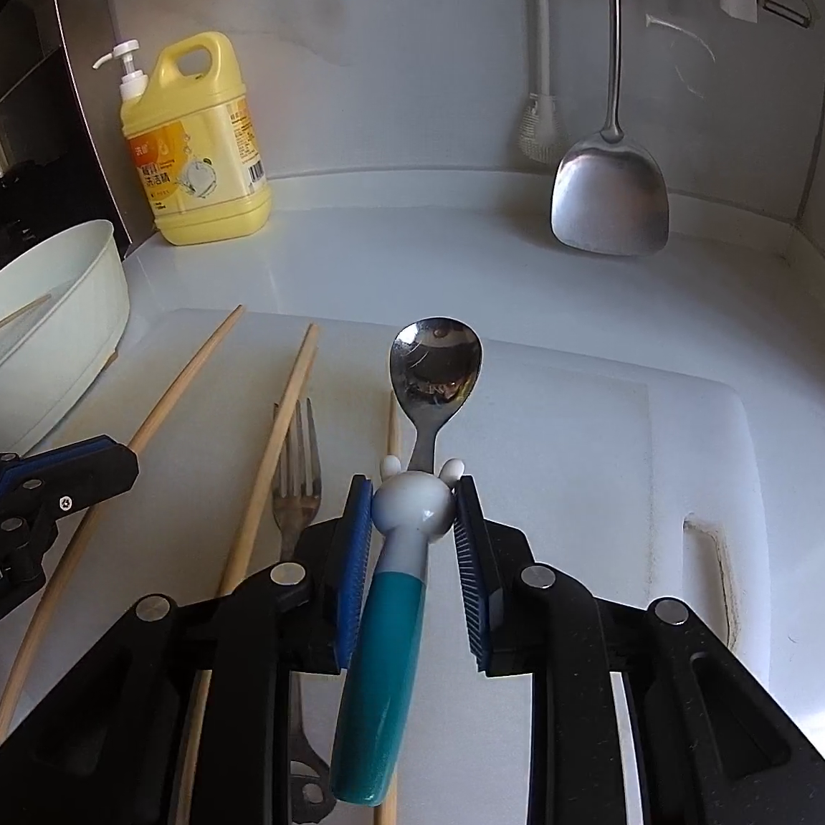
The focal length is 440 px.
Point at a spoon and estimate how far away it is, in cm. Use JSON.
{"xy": [434, 356], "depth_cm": 16.2}
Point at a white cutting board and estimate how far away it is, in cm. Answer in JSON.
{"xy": [597, 456], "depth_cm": 18.2}
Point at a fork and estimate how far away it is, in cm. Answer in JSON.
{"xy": [294, 479], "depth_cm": 18.7}
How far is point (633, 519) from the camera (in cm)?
15.9
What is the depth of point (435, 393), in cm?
15.6
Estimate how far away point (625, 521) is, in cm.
15.9
